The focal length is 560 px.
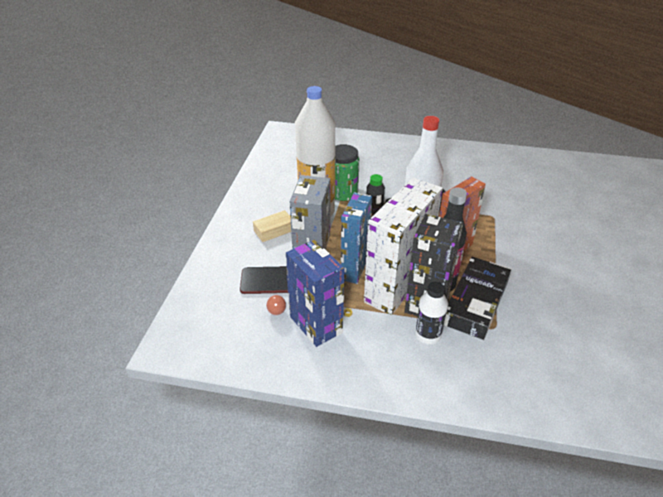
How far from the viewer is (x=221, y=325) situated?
109.1 centimetres

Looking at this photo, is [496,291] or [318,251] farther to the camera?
[496,291]

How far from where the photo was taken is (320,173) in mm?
1253

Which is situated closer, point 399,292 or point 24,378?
point 399,292

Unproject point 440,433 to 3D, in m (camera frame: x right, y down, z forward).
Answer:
(0.350, 0.595, 1.809)

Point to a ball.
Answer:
[276, 305]

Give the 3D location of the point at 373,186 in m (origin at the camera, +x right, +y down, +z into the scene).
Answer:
(0.098, -0.144, 1.314)

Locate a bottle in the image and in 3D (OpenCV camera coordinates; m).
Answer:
[316,141], at (-0.033, -0.228, 1.198)

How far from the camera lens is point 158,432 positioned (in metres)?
1.811

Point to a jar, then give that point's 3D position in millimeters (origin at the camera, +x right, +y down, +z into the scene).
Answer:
(346, 171), at (36, -181, 1334)

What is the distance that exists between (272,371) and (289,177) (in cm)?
61.8

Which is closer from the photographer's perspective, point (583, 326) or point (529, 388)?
point (529, 388)

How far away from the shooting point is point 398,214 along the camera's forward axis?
1.011m

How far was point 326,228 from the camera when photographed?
1.235 metres

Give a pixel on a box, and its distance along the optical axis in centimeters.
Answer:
(315, 291), 95.4 centimeters

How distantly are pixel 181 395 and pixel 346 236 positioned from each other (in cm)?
111.1

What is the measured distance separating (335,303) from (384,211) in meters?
0.188

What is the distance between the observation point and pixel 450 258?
98.5 centimetres

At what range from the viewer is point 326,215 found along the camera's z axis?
120.3cm

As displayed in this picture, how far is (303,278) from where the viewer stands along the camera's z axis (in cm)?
97.2

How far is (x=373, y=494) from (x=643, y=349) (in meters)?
0.934
